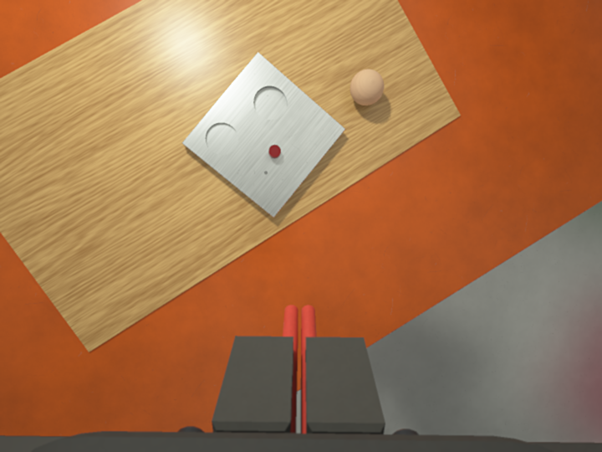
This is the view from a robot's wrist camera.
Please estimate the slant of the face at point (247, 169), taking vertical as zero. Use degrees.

90°

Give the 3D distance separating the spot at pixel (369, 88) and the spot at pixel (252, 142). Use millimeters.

147 mm

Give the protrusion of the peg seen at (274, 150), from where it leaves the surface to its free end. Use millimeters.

10 mm

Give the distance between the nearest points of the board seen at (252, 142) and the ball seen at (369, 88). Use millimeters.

33 mm

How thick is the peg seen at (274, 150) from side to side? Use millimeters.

14 mm

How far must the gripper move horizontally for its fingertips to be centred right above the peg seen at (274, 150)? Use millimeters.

106 mm

